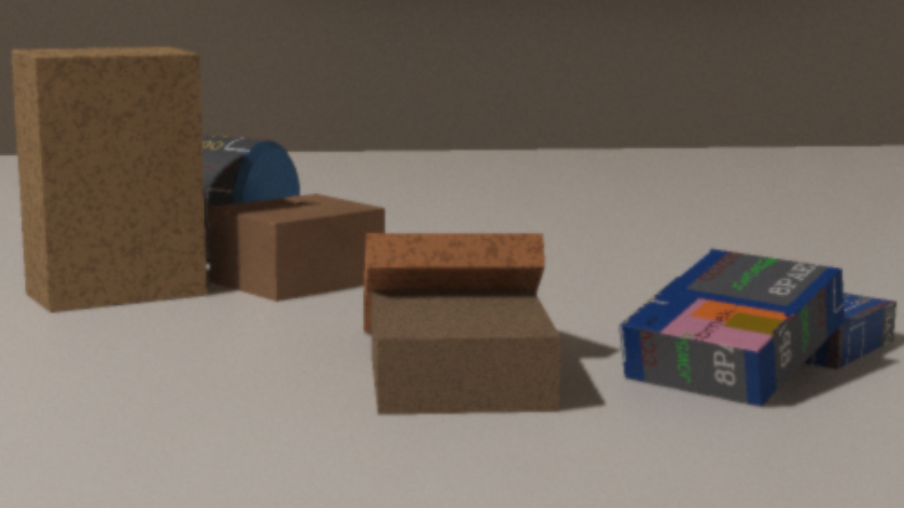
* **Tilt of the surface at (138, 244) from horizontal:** 90 degrees
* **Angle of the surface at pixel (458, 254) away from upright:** 36 degrees
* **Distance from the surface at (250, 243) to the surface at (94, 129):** 104 mm
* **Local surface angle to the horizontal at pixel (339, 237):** 90 degrees
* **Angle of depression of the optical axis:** 12 degrees
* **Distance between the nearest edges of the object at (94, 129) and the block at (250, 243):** 14 mm
